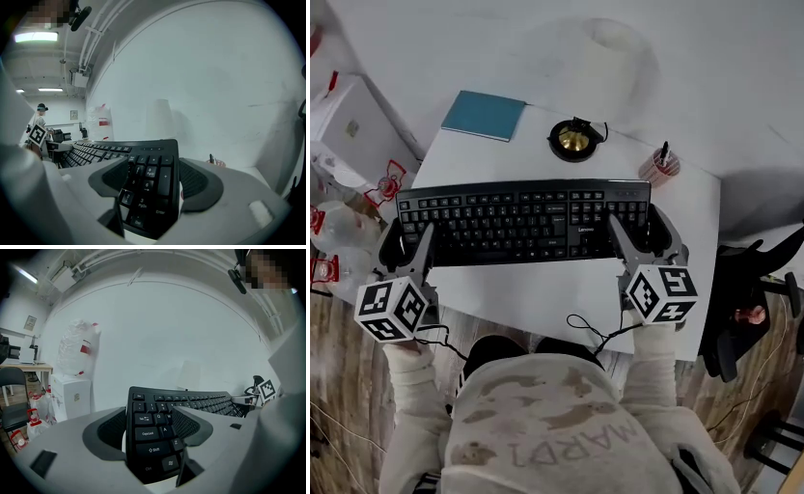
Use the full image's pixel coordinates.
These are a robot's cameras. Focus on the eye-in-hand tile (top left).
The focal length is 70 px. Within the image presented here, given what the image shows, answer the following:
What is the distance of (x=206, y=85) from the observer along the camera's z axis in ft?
0.99

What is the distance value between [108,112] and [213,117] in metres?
1.15

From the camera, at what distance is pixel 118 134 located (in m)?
0.82

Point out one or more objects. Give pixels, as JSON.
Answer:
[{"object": "keyboard", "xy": [148, 182]}]

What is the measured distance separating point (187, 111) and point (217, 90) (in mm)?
194

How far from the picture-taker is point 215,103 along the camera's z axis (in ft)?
0.94

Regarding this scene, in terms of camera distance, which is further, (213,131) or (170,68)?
(170,68)

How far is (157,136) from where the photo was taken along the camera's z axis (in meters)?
0.30

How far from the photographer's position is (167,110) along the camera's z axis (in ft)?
1.04

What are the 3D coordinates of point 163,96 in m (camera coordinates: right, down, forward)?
(0.066, -0.158, 0.452)

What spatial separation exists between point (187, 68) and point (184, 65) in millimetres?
29

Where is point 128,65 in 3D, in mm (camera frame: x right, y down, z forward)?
(-269, -615, 665)

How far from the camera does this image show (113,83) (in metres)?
0.88

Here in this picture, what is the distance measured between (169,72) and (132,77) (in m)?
0.39

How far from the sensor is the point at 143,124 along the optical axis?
22.31 inches

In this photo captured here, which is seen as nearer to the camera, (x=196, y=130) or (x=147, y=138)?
(x=196, y=130)

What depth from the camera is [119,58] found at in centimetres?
80.9

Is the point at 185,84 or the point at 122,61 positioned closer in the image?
the point at 185,84
